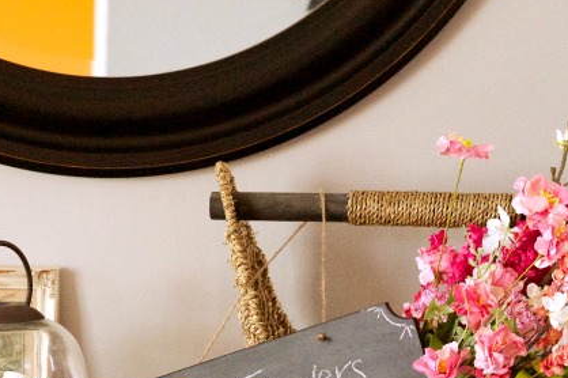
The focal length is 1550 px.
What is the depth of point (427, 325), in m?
1.293
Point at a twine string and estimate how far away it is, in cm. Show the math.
Position in the image: (272, 259)
Endpoints: (199, 363), (326, 199)
Size in pixels = √((326 − 199)² + (363 − 199)²) = 207 px
Real size ≈ 18.1 cm
Distance = focal length × real size / size in pixels = 1550 × 18.1 / 207 = 135.5 cm
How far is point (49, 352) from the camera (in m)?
1.323
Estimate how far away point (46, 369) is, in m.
1.323
